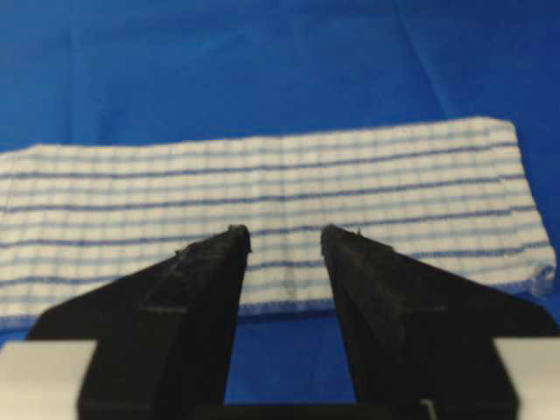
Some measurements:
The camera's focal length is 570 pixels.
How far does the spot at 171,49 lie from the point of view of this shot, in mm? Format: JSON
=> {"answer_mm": 473}
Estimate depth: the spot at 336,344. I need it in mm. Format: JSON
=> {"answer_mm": 318}
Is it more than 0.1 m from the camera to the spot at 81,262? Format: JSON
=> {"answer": true}
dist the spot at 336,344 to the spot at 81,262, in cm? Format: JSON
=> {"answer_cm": 16.4}
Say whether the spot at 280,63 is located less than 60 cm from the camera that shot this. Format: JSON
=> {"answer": true}
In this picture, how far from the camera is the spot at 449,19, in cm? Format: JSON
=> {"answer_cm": 48.2}
